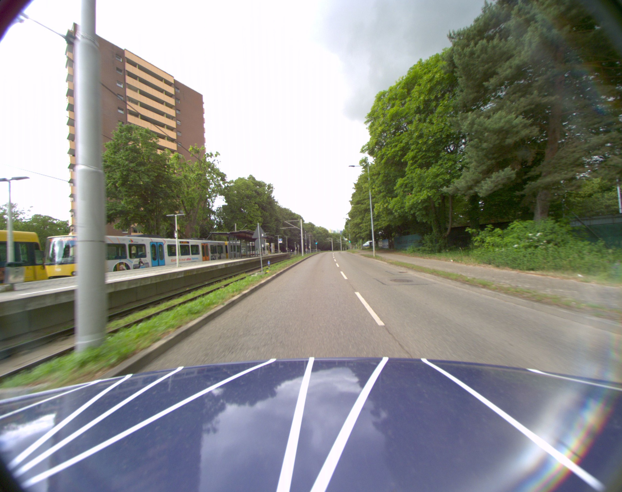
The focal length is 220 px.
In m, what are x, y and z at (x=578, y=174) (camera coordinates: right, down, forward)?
(10.51, -2.92, 8.61)

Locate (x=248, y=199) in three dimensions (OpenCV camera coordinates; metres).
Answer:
(-15.08, -11.53, 51.83)

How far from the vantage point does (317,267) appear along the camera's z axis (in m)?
17.2

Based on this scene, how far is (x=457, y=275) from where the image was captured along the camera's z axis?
9.29 metres

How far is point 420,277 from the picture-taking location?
1016 cm

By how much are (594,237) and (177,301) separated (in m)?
24.4

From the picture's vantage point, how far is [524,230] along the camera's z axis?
11384 millimetres

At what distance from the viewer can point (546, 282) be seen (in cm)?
705

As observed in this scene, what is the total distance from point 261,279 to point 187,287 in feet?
19.3

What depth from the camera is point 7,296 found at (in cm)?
727

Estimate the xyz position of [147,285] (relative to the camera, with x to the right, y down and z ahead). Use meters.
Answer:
(-7.22, 1.62, 9.56)

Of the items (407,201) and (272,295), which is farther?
(407,201)

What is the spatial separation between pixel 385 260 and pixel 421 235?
6.26 metres

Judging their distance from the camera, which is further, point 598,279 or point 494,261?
point 494,261

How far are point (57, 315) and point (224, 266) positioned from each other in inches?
414

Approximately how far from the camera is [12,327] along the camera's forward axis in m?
5.81

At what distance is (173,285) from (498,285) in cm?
1489

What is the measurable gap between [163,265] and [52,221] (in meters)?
60.5

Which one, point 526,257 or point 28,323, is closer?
point 28,323

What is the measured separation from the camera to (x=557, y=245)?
870 cm

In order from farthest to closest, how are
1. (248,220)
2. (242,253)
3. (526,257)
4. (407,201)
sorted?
(248,220), (242,253), (407,201), (526,257)

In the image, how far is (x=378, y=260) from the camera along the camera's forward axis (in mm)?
19153

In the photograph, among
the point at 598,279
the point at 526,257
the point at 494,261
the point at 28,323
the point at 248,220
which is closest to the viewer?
the point at 28,323
